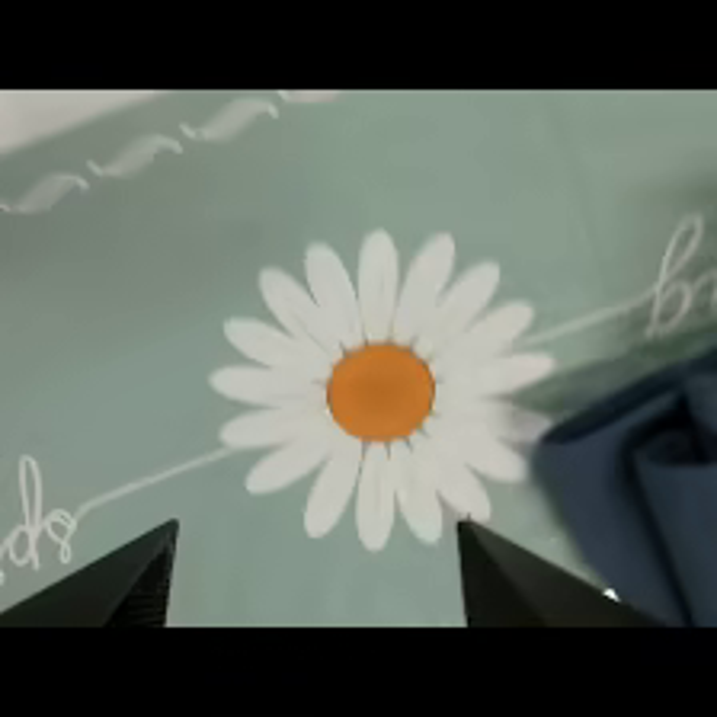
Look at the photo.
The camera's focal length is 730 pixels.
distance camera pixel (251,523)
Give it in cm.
28.7 centimetres
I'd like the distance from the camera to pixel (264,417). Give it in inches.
10.9 inches
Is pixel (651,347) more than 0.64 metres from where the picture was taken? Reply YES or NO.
NO
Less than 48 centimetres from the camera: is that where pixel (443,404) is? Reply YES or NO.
YES
